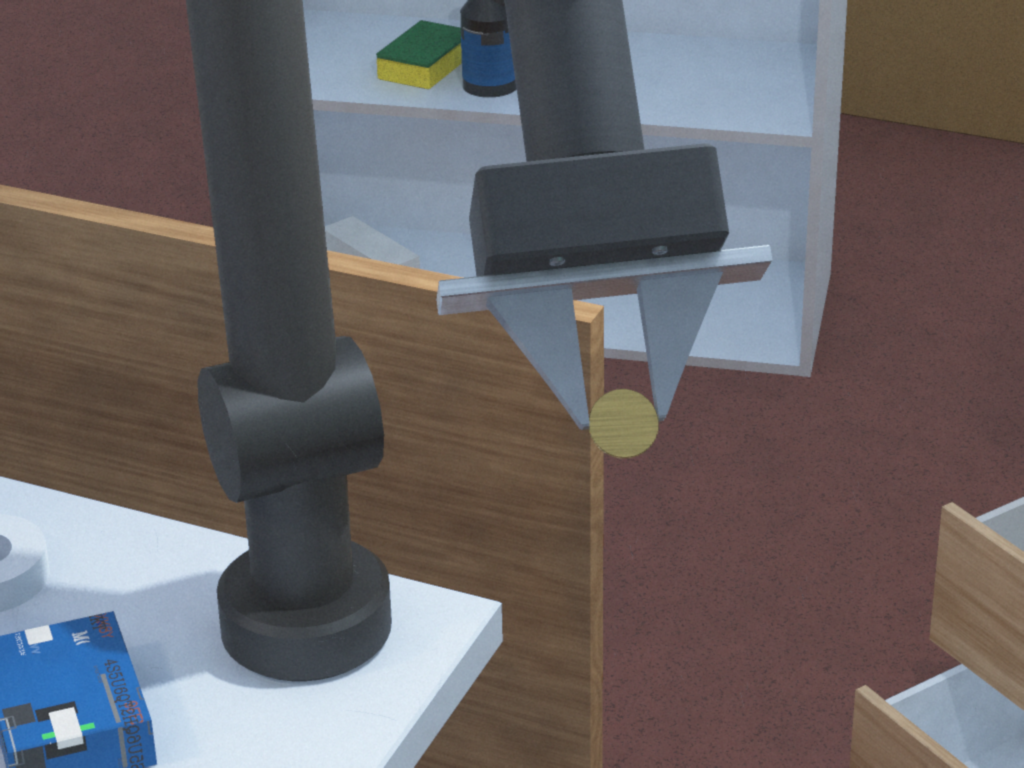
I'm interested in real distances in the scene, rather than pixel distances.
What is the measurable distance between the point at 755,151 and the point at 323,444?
1.95m

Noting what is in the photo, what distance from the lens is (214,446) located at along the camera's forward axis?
3.946 feet

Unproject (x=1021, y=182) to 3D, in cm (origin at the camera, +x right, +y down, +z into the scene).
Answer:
(71.2, -28.1, 333.7)

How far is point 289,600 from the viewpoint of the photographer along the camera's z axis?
122.8 centimetres

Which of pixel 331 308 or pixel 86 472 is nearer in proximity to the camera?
pixel 331 308

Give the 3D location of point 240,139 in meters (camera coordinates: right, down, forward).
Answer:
(-0.126, -0.113, 1.105)

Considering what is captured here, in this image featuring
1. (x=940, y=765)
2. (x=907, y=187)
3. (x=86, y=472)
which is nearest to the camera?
(x=86, y=472)

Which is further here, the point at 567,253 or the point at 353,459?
the point at 353,459

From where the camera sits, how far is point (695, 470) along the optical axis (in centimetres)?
274.2

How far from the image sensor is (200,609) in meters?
1.29

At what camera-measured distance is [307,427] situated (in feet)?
3.83

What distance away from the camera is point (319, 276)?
115.2 centimetres

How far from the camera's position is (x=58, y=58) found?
3753 millimetres

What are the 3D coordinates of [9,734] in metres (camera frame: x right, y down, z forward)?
(-0.244, 0.170, 1.158)

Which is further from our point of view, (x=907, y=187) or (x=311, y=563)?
(x=907, y=187)

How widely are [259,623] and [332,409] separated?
128 millimetres

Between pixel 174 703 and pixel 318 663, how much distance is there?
7.6 cm

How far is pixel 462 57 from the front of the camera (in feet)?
9.34

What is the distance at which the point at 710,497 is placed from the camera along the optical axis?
2695mm

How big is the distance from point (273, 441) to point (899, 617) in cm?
145.4

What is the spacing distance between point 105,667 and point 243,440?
14.4 cm

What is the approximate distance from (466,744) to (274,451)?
0.40 meters

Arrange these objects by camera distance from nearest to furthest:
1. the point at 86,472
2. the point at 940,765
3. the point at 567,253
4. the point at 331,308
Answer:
the point at 567,253 < the point at 331,308 < the point at 86,472 < the point at 940,765
